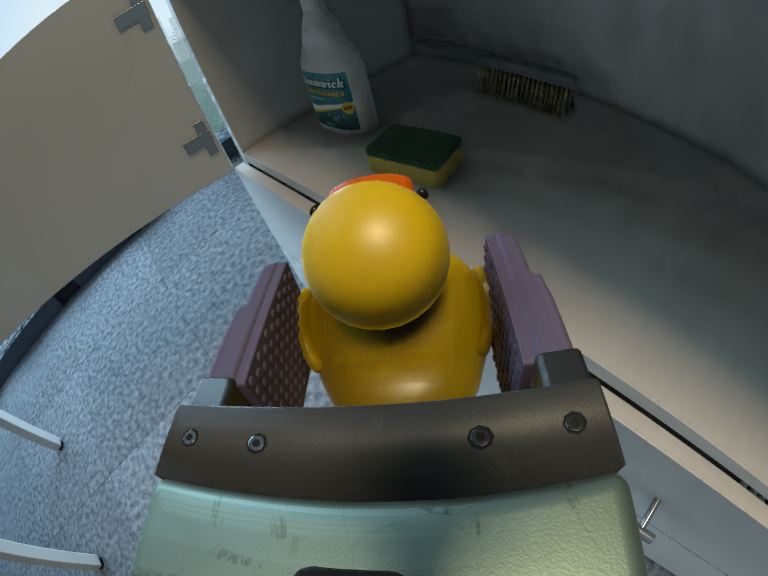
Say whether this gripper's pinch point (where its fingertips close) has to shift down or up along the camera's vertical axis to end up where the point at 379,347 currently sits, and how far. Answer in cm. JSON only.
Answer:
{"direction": "down", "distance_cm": 1.9}

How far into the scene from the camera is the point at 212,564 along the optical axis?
4.5 cm

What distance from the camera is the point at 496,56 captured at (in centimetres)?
43.1

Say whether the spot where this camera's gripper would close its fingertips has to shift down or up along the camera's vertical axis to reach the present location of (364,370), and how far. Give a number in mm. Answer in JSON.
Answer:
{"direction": "down", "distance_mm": 27}

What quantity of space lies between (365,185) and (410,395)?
6.7 cm

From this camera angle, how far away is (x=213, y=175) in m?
0.500

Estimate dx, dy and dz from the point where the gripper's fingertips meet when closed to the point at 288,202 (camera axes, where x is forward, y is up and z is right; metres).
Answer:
(0.309, 0.110, -0.125)

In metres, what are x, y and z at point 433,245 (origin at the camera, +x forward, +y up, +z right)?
(0.089, 0.011, 0.012)

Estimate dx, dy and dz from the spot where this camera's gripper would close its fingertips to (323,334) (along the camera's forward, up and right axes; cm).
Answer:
(-0.7, -1.6, -2.4)

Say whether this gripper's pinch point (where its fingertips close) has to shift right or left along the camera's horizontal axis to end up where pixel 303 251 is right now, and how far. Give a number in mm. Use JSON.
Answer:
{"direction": "left", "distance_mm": 24}

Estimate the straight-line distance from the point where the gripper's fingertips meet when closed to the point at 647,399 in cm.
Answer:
22.3

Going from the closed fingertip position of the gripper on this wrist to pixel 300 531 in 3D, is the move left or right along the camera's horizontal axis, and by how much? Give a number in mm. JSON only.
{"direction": "left", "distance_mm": 17}

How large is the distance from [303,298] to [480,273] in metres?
0.064

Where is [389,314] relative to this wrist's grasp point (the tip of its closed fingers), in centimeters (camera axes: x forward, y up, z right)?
(-4.0, -0.7, -0.1)

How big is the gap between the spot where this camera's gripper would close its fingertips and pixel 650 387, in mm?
224

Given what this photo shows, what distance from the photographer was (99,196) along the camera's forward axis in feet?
1.357

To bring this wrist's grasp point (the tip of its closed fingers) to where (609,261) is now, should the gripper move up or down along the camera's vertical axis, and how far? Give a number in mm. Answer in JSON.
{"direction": "up", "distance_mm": 24}

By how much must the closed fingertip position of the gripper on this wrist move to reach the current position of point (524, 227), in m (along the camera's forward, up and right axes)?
(0.186, 0.057, 0.130)

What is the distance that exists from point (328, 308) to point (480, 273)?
0.055m

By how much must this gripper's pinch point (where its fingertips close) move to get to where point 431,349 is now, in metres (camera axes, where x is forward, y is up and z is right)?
(-0.017, -0.020, 0.013)
